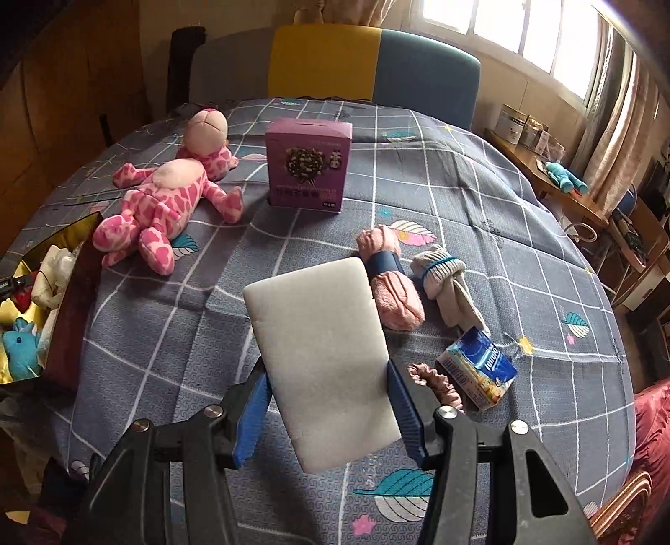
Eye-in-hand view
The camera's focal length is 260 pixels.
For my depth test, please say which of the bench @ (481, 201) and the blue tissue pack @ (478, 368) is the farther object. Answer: The bench.
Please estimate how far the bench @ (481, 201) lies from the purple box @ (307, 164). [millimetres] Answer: Around 331 millimeters.
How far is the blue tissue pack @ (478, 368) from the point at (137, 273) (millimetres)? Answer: Close to 398 millimeters.
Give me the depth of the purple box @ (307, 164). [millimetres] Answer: Around 287 millimeters.
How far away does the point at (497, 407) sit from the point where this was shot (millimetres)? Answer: Approximately 201 millimeters.
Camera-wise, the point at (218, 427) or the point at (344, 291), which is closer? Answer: The point at (218, 427), it seems.
